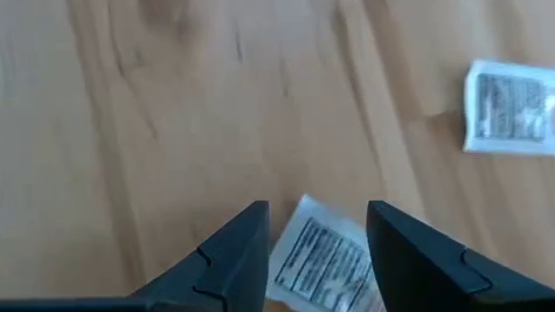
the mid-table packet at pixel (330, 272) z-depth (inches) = 4.8
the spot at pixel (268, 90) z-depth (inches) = 5.1
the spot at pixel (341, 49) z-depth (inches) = 5.2
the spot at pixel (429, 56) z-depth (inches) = 5.3
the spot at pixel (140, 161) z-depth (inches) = 4.8
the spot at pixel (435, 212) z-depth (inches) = 5.1
